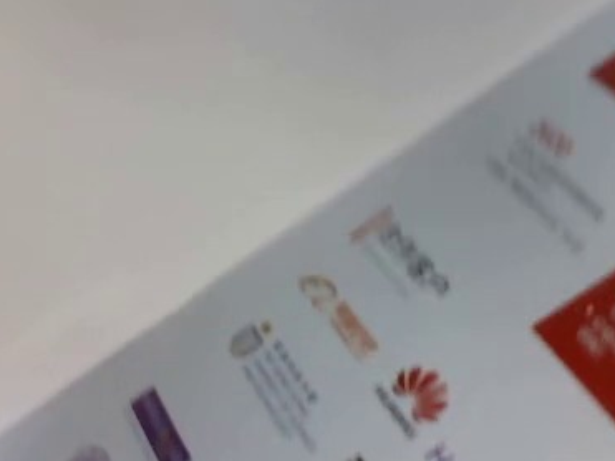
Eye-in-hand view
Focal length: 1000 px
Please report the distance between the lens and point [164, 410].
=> It's 25.0 cm away.
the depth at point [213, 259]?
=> Looks like 26.9 cm.
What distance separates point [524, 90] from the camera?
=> Approximately 26.9 cm.
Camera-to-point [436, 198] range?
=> About 26.0 cm.
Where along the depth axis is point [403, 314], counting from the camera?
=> Roughly 24.5 cm.
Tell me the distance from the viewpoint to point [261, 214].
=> Close to 27.4 cm.
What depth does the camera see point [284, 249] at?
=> 26.6 cm from the camera.
